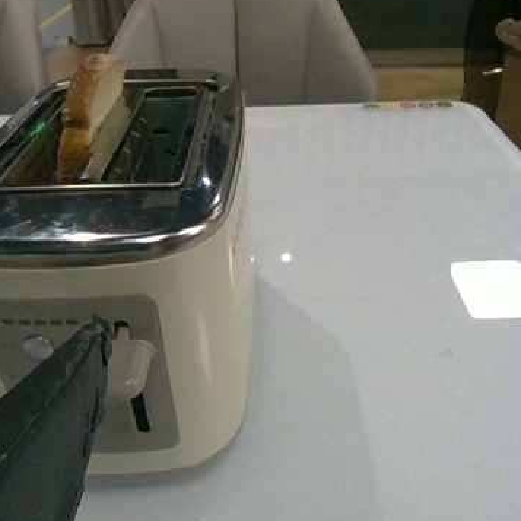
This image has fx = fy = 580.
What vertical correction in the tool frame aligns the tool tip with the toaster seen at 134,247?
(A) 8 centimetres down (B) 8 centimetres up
A
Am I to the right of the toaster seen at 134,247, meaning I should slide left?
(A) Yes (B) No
A
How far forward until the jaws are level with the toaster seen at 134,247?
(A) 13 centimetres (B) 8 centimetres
A
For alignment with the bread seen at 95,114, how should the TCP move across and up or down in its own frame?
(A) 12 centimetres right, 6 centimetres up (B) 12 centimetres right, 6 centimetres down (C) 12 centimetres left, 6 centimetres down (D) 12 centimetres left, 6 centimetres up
C
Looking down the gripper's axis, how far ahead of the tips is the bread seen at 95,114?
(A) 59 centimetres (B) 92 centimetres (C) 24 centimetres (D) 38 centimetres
C
